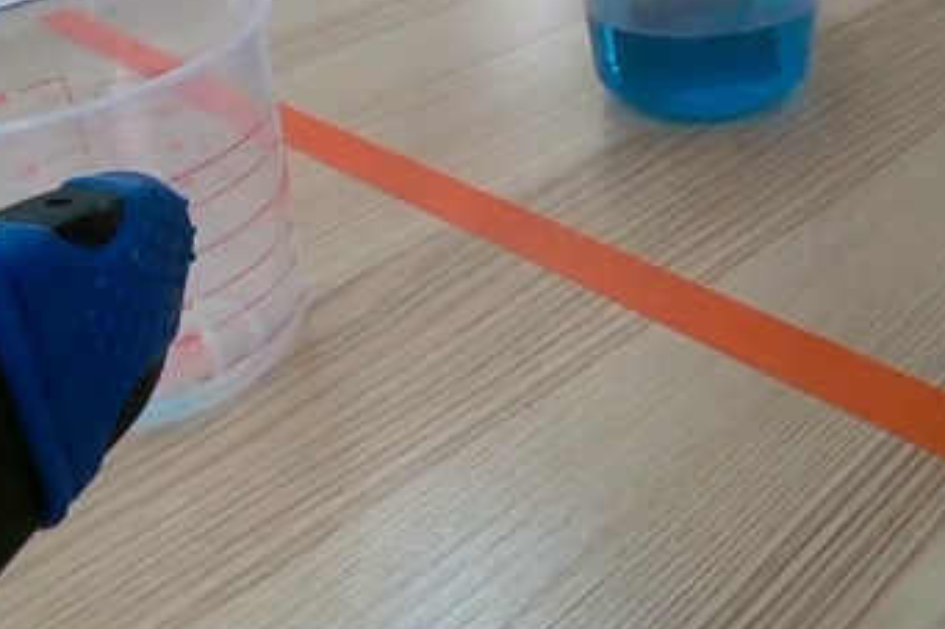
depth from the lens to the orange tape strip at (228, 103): 22 centimetres
